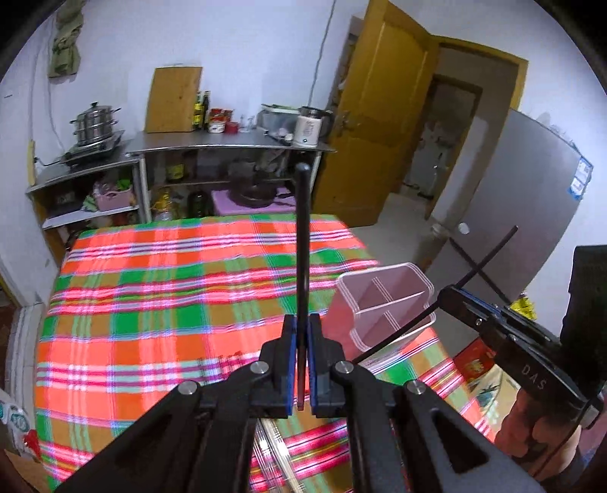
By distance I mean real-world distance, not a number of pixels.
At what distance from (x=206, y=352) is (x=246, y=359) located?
5.8 centimetres

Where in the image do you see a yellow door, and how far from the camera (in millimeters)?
[383,125], 1433 millimeters

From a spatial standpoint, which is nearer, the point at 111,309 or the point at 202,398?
the point at 202,398

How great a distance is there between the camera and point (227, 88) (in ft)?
3.72

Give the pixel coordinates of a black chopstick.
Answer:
[302,242]

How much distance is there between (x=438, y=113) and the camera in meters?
2.53

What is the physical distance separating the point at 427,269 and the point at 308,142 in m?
0.99

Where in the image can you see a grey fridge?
(531, 197)

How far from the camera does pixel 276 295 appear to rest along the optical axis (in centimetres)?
41.0

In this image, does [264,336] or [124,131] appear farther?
[124,131]

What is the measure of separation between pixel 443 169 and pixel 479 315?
4164mm

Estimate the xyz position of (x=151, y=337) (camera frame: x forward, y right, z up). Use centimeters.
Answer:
(28.7, -22.3, -11.6)

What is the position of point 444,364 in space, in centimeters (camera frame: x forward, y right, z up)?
(35.6, 27.8, -20.0)

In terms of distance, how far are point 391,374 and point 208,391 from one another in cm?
35.5

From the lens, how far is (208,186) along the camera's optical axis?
4.663 ft

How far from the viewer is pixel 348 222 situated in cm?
200.5

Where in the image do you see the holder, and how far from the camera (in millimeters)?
(383, 299), 305 millimeters

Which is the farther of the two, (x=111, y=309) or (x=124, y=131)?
(x=124, y=131)

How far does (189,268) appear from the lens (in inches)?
16.18

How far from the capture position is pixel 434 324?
1.16m

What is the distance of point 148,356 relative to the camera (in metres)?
0.27
